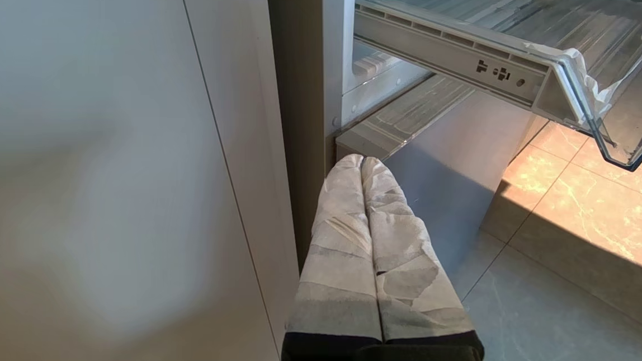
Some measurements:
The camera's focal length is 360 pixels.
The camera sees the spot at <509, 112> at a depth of 648 millimetres.
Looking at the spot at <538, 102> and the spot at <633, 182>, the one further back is the spot at <633, 182>.
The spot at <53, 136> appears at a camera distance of 220 millimetres.
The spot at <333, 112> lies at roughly 385 millimetres from the camera.
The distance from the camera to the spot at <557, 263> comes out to 1195 millimetres.
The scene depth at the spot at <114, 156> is 254 millimetres.
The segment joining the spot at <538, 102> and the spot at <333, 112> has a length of 188 millimetres.
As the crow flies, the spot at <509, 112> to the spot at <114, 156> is 630 millimetres.
